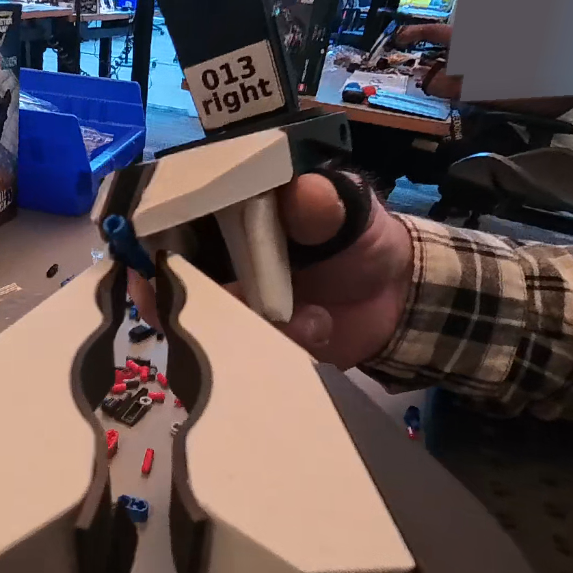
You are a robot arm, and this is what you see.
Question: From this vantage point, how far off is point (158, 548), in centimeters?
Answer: 23.4 centimeters

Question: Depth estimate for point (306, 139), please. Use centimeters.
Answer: 17.8 centimeters

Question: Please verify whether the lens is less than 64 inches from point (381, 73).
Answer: no

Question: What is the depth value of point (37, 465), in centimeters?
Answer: 6.8 centimeters

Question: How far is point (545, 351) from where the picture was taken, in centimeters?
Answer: 31.9 centimeters

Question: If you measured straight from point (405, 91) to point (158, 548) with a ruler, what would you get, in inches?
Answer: 74.0 inches

